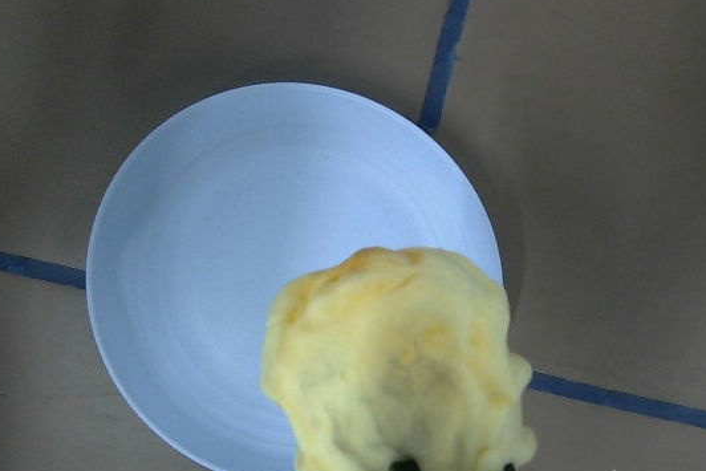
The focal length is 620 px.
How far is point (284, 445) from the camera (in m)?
0.330
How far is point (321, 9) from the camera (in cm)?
29.8
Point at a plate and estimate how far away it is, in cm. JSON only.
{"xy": [266, 182], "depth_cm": 31.0}
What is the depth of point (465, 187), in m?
0.285
